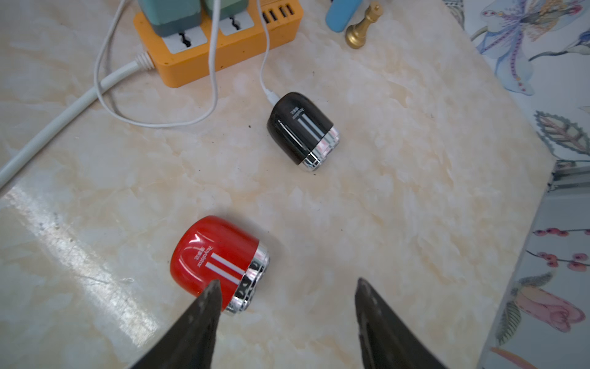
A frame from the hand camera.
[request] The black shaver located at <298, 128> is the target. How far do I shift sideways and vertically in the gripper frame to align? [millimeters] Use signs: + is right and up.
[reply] (8, 39)
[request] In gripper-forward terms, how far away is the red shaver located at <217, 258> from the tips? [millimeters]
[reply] 50
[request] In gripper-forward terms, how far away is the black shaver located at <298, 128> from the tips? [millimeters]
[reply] 131
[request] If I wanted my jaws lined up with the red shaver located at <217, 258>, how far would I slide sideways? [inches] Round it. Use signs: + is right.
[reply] -2
